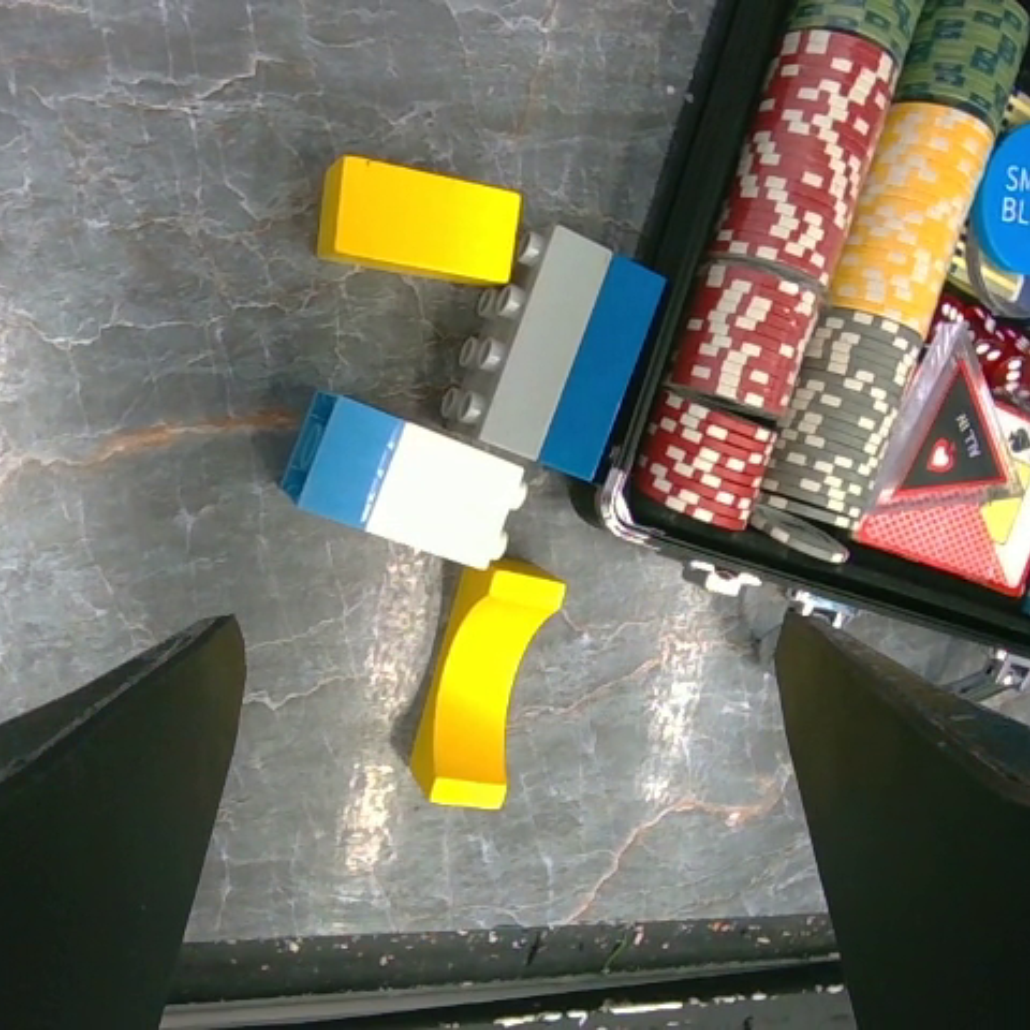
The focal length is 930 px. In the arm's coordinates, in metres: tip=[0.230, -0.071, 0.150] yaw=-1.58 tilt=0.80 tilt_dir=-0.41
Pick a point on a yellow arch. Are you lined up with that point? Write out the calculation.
Yellow arch: at (509, 595)
Spot straight below the gripper: (359, 525)
Error right in the image ≈ 0.047 m
Error up in the image ≈ -0.026 m
Image right, in the arm's axes = (cos(yaw), sin(yaw)) = (cos(-1.58), sin(-1.58)) = (-0.009, -1.000)
Image up, in the arm's axes = (-sin(yaw), cos(yaw)) = (1.000, -0.009)
Move = error right · image right + error up · image up = 0.047 · (-0.009, -1.000) + (-0.026) · (1.000, -0.009) = (-0.026, -0.047) m
Target = tip + move = (0.230, -0.071) + (-0.026, -0.047) = (0.204, -0.118) m
Length of the move = √((-0.026)² + (-0.047)²) = 0.054 m
Lined up (within 0.02 m)? 0.054 ≥ 0.02, so no
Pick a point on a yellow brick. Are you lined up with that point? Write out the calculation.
Yellow brick: at (421, 224)
Spot straight below the gripper: (359, 525)
Error right in the image ≈ 0.019 m
Error up in the image ≈ 0.080 m
Image right, in the arm's axes = (cos(yaw), sin(yaw)) = (cos(-1.58), sin(-1.58)) = (-0.009, -1.000)
Image up, in the arm's axes = (-sin(yaw), cos(yaw)) = (1.000, -0.009)
Move = error right · image right + error up · image up = 0.019 · (-0.009, -1.000) + 0.080 · (1.000, -0.009) = (0.080, -0.020) m
Target = tip + move = (0.230, -0.071) + (0.080, -0.020) = (0.310, -0.091) m
Length of the move = √(0.080² + (-0.020)²) = 0.082 m
Lined up (within 0.02 m)? 0.082 ≥ 0.02, so no
